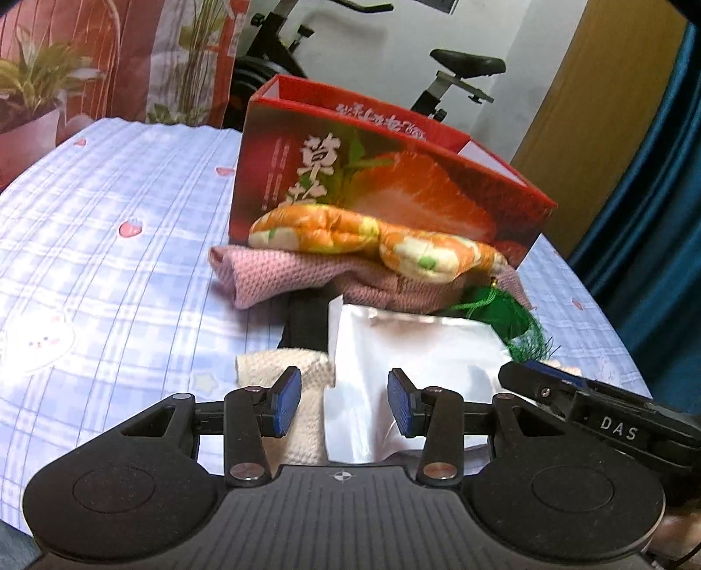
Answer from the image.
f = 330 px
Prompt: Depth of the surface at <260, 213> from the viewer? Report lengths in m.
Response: approximately 0.260 m

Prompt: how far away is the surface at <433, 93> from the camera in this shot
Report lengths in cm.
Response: approximately 87.5 cm

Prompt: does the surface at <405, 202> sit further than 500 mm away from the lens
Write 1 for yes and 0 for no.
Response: 0

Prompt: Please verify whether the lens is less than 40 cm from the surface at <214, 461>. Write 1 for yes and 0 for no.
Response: 1

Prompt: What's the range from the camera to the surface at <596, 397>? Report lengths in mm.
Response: approximately 121 mm

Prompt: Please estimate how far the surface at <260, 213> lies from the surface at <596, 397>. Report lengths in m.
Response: approximately 0.267 m

